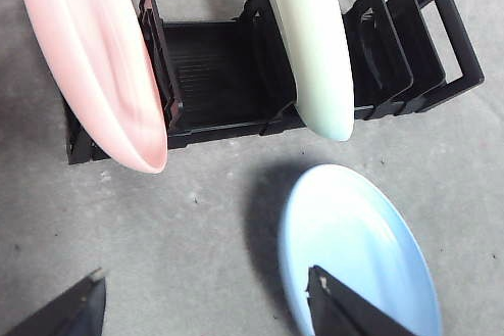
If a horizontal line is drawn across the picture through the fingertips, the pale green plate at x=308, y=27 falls above it.
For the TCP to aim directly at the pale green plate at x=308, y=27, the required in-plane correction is 2.4 inches right and 2.1 inches up.
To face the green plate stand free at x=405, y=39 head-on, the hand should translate 7.8 inches right and 1.2 inches up.
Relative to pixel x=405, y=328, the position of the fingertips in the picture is higher.
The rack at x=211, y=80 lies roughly 13.2 inches from the fingertips.
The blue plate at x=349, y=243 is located 13.8 inches from the end effector's fingertips.
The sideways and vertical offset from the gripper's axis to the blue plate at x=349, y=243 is 5.3 inches right and 5.9 inches down.
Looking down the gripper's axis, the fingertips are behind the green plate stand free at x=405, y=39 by 15.2 inches.
